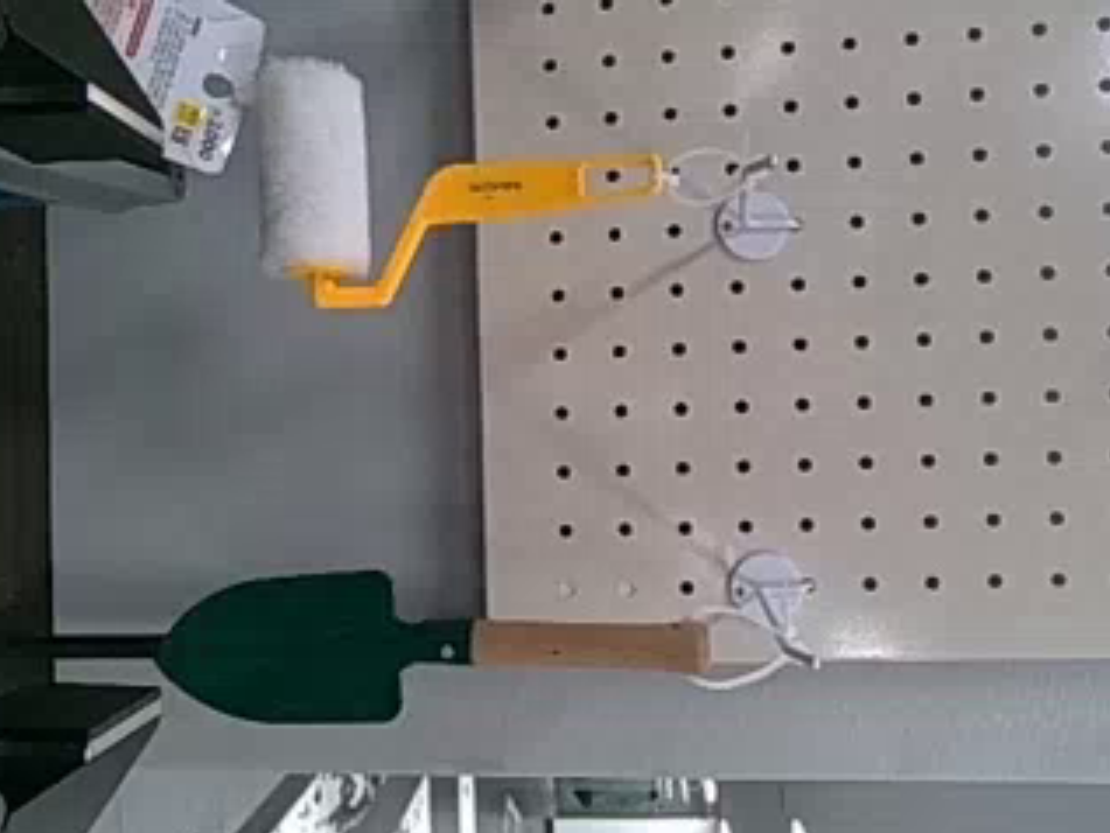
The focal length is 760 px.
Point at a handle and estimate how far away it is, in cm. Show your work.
Location: (509, 642)
Opposite edges: (474, 645), (708, 649)
Size in the image = √((708 - 474)² + (649 - 645)²) = 234 px
True size ≈ 8.8 cm
Depth = focal length × true size / size in the image = 760 × 8.8 / 234 = 28.6 cm
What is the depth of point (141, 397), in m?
0.429
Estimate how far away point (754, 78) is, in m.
0.367
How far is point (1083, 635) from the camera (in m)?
0.352
